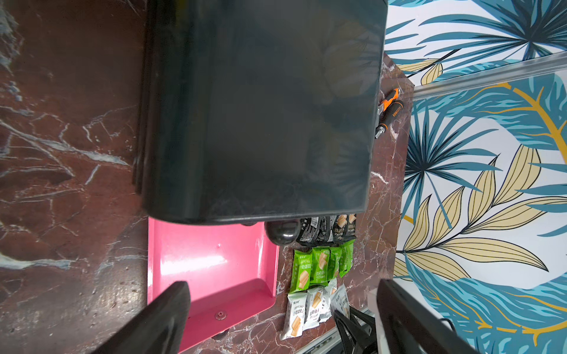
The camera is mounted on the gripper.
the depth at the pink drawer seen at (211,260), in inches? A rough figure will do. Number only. 11
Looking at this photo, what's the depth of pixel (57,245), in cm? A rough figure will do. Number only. 19
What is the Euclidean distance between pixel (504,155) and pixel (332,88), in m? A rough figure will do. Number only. 0.74
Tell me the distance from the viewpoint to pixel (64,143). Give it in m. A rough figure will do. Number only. 0.19
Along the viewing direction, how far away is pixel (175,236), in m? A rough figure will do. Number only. 0.25
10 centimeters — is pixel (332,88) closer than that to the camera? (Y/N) N
